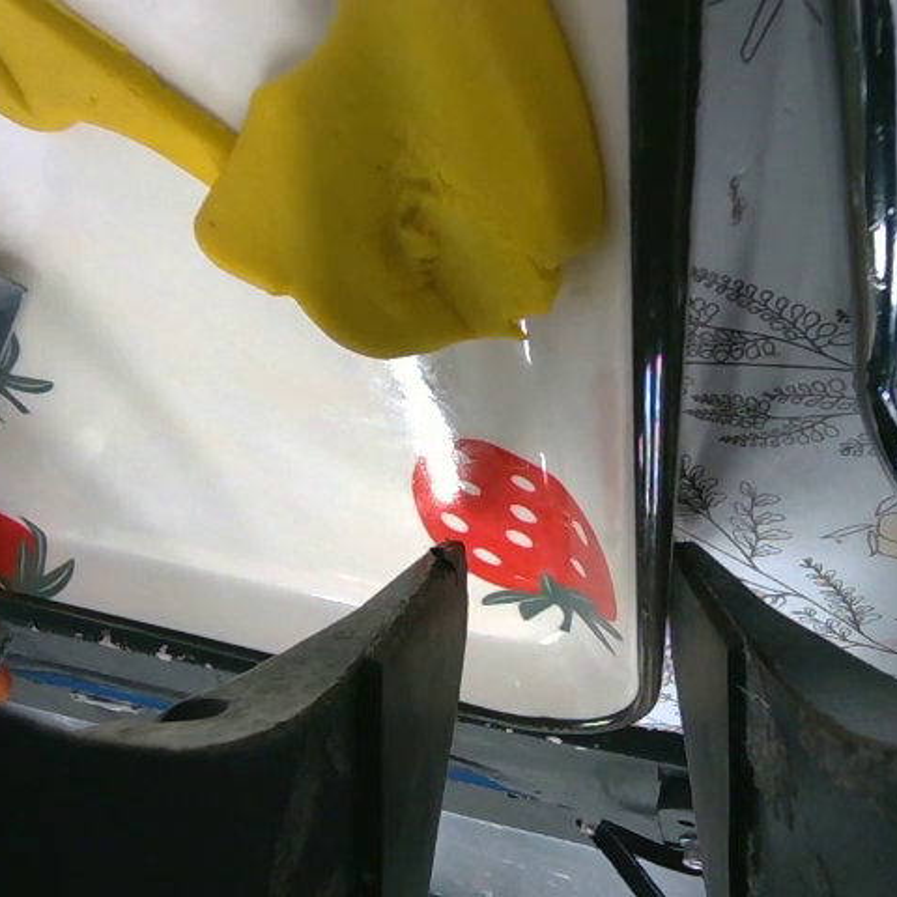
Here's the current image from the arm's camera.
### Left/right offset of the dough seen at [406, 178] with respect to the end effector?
Left: 18 mm.

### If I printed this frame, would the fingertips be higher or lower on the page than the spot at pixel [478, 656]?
Higher.

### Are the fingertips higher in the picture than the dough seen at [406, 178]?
No.

